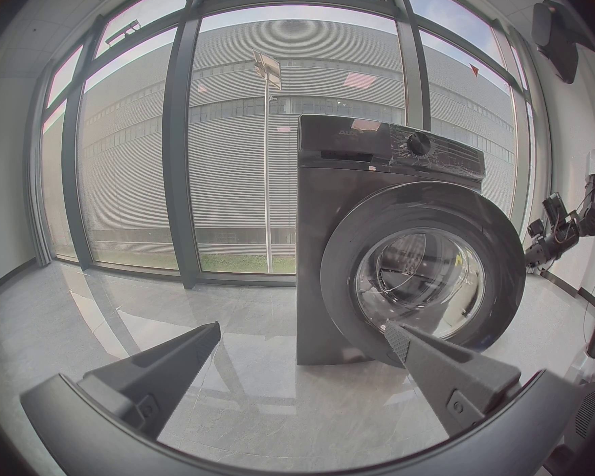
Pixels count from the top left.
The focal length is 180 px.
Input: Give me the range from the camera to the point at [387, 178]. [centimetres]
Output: 37.6 centimetres.
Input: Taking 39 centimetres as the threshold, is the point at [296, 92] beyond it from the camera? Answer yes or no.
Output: Yes.
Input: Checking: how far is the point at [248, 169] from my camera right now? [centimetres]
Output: 99.4 centimetres.
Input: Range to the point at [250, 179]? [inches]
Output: 39.9 inches.
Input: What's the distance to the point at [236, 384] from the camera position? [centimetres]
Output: 51.8 centimetres.
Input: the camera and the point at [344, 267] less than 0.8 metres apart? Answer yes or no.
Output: Yes.
